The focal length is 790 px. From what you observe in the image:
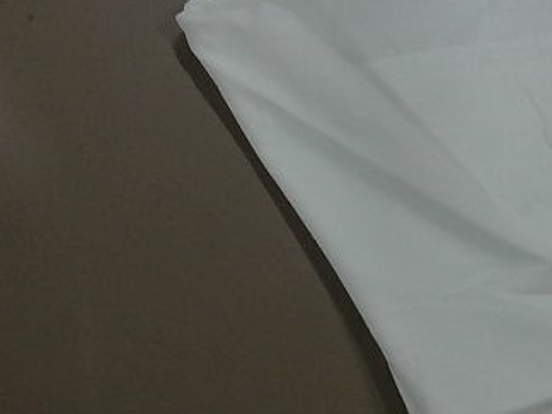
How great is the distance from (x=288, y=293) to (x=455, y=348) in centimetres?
8.2

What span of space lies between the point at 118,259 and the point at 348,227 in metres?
0.111

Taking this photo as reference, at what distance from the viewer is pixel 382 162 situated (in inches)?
15.92

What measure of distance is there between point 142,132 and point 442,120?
0.156m

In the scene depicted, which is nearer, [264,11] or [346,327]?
[346,327]

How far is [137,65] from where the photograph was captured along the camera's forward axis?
0.421m

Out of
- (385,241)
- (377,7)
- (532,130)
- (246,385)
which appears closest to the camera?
(246,385)

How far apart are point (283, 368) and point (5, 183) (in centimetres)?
15.9

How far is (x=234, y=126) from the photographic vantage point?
0.409m

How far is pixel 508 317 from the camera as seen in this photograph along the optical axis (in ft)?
1.220

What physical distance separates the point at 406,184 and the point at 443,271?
4.9 cm

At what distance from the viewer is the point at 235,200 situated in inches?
15.38

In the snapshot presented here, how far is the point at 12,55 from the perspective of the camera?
0.417 metres

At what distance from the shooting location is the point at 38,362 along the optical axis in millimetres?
349

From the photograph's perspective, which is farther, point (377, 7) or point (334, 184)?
point (377, 7)

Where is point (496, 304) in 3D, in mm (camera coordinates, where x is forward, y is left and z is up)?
(375, -106, -47)

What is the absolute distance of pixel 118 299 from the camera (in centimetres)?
36.4

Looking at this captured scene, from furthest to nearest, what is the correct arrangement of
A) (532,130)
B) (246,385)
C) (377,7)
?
1. (377,7)
2. (532,130)
3. (246,385)

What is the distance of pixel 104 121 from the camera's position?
405 millimetres

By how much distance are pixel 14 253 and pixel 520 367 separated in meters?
0.239

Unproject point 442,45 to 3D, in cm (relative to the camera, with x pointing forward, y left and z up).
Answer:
(44.1, -9.3, 9.0)

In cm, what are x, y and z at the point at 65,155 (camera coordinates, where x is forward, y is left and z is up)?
(39.4, 10.3, 2.5)

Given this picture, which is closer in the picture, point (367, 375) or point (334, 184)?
point (367, 375)
